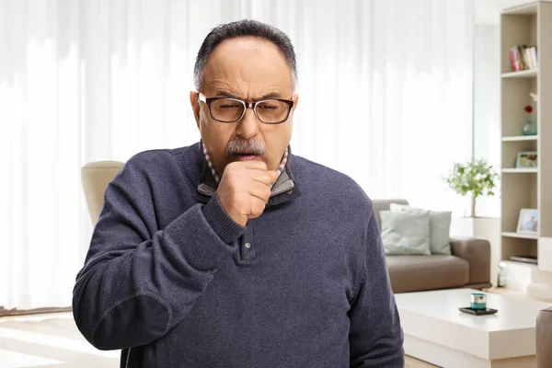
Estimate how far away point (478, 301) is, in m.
3.76
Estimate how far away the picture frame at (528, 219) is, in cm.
641.4
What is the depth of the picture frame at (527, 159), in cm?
643.0
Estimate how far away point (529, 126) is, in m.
6.40
